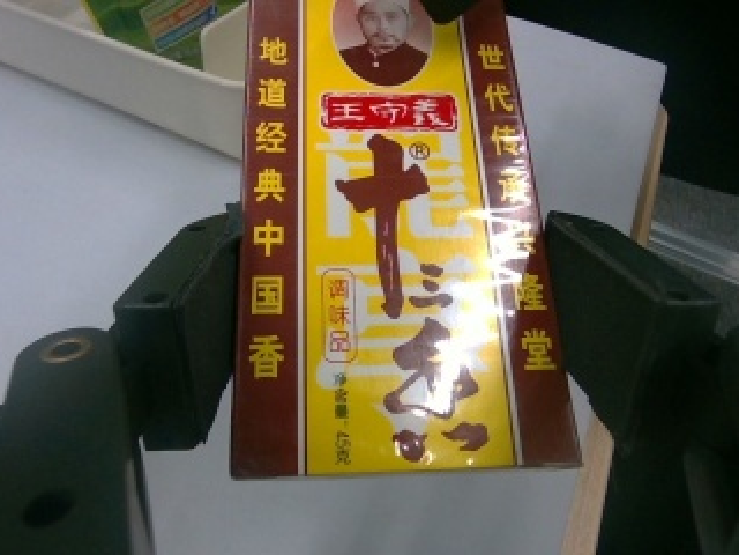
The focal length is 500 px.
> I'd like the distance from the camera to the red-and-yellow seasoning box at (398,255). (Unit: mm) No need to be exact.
88 millimeters.
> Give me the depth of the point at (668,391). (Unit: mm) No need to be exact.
70 millimeters.
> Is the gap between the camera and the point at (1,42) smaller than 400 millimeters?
Yes.
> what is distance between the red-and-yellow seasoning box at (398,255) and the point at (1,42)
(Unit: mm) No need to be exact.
283 millimeters.
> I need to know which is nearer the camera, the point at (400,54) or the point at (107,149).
The point at (400,54).
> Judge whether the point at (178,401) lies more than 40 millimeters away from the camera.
Yes.
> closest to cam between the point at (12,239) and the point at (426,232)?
The point at (426,232).
